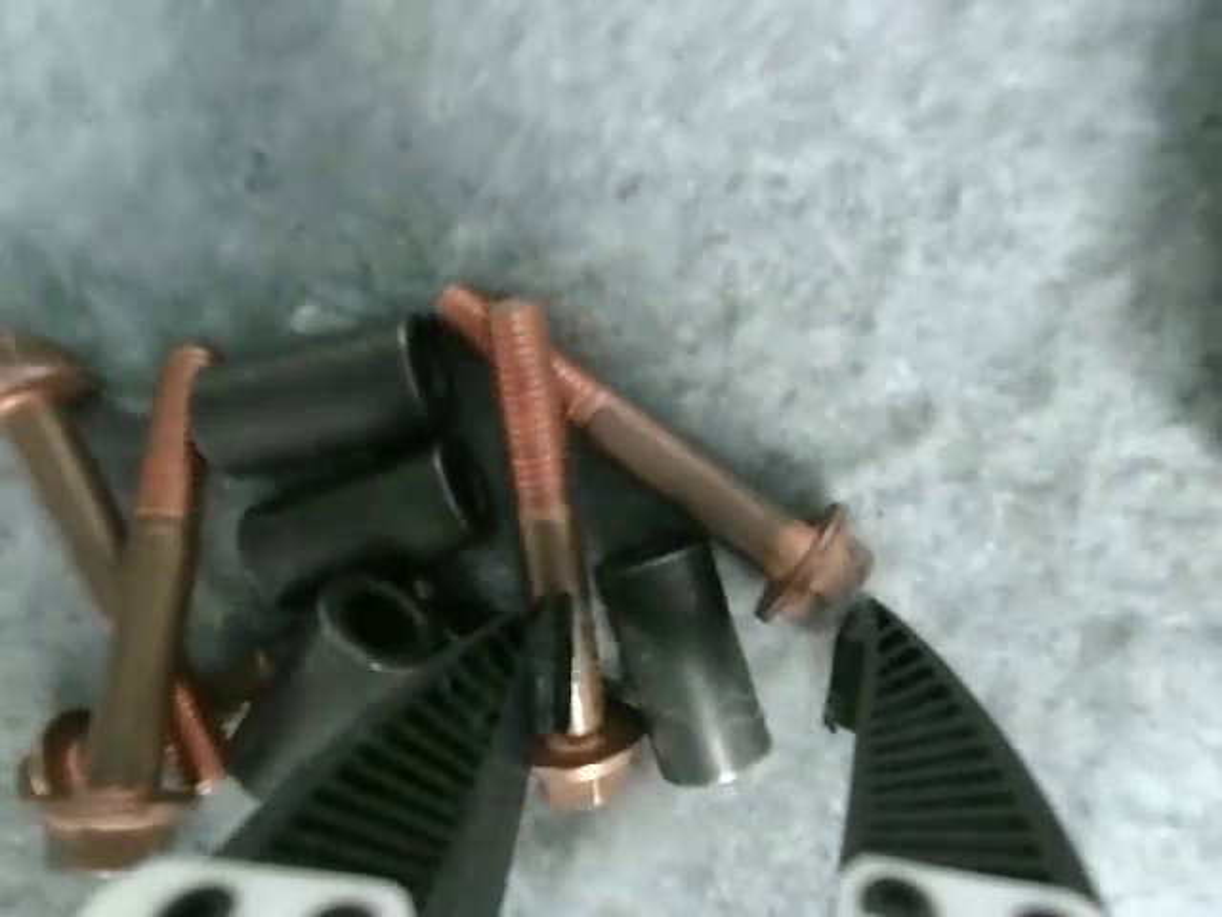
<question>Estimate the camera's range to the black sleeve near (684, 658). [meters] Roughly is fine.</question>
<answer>0.12 meters.</answer>
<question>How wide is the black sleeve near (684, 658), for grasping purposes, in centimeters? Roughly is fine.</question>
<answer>2 centimeters.</answer>
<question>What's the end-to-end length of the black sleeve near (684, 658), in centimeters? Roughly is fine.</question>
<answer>4 centimeters.</answer>
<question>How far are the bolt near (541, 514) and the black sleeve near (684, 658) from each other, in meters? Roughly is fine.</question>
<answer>0.03 meters.</answer>
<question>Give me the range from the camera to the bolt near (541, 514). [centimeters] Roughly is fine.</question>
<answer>13 centimeters.</answer>
